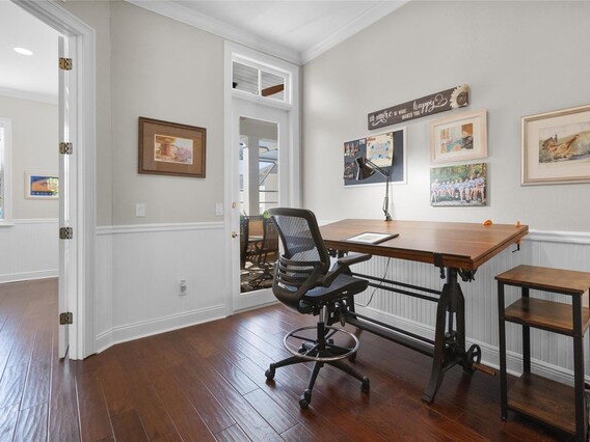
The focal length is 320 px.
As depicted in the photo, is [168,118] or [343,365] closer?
[343,365]

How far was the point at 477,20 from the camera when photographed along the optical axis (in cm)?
229

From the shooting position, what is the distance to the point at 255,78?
3.71 m

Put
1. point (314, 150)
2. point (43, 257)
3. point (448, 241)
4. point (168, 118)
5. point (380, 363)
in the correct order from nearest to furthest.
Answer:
point (448, 241) → point (380, 363) → point (168, 118) → point (314, 150) → point (43, 257)

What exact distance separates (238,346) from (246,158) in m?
1.99

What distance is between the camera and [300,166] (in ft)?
13.0

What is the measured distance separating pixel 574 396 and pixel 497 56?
83.3 inches

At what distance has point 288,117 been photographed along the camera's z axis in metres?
3.90

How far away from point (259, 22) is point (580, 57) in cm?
269

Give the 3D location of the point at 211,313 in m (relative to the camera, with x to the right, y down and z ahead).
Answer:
(-0.84, 0.94, 3.28)

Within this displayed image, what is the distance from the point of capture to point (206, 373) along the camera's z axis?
2.23 meters

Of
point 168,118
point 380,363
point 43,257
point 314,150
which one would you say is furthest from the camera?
point 43,257

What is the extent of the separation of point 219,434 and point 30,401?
1218mm

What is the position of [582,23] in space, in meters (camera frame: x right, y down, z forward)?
(1.68, -1.15, 1.82)

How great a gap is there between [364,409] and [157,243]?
7.25 ft

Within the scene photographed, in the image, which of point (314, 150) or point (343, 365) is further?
point (314, 150)

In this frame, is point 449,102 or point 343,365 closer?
point 343,365

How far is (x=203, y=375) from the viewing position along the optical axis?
2.21 meters

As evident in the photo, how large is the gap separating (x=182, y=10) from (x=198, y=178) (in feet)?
5.13

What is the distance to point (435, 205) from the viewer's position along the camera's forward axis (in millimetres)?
2553

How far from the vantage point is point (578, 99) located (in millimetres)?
1851

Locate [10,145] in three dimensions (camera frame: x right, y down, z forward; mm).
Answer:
(-4336, -1152, 5062)

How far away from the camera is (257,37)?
3.51 metres
